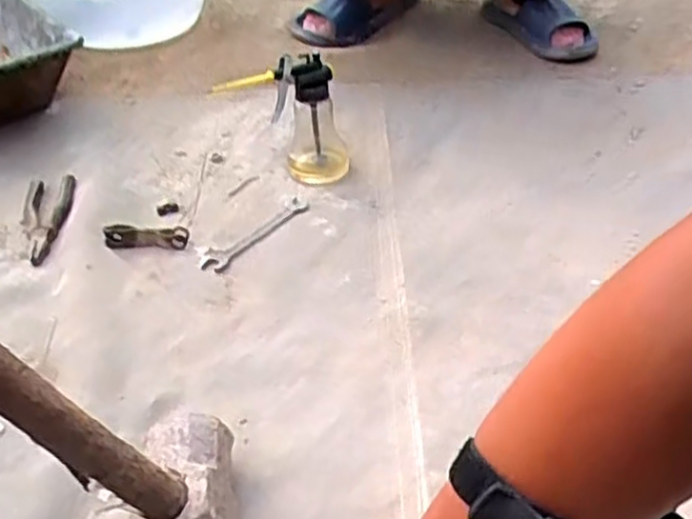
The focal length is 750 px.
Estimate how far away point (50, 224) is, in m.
0.888
